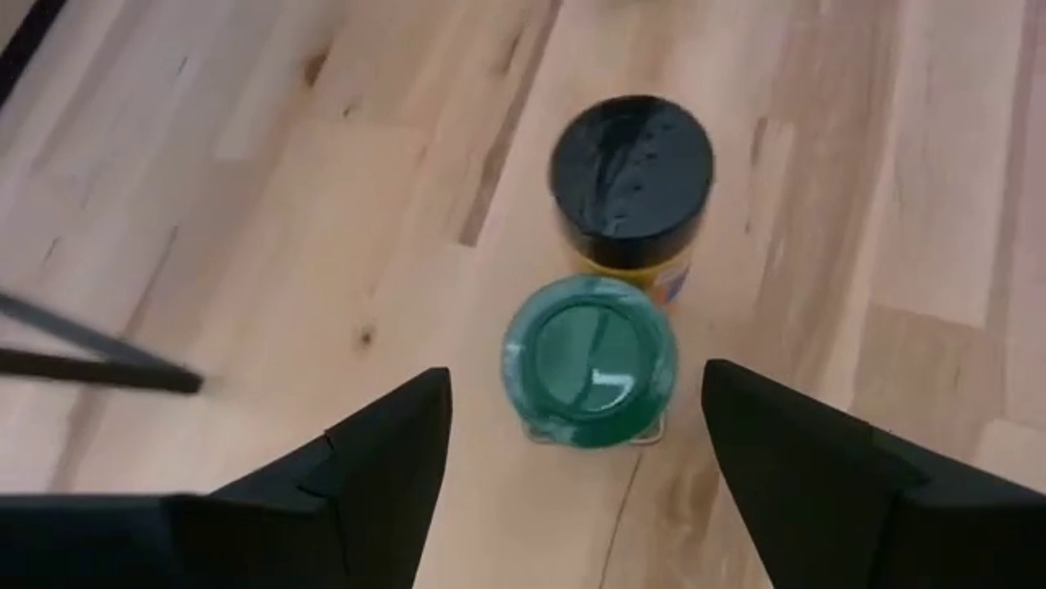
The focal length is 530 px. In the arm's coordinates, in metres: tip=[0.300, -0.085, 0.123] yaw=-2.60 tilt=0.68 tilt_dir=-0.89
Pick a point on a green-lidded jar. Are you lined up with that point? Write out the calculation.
Green-lidded jar: pixel (587, 355)
Going straight down, the gripper lands at: (579, 406)
Error right in the picture: about 0.002 m
Error up in the picture: about 0.013 m
Picture right, in the arm's axes = (cos(yaw), sin(yaw)) = (cos(-2.60), sin(-2.60)) = (-0.857, -0.516)
Picture up, in the arm's axes = (-sin(yaw), cos(yaw)) = (0.516, -0.857)
Move = error right * picture right + error up * picture up = 0.002 * (-0.857, -0.516) + 0.013 * (0.516, -0.857) = (0.005, -0.012) m
New position = tip + move = (0.300, -0.085) + (0.005, -0.012) = (0.305, -0.097) m
Distance to move = sqrt(0.005^2 + (-0.012)^2) = 0.013 m
Lined up (within 0.02 m)? 0.013 < 0.02, so yes
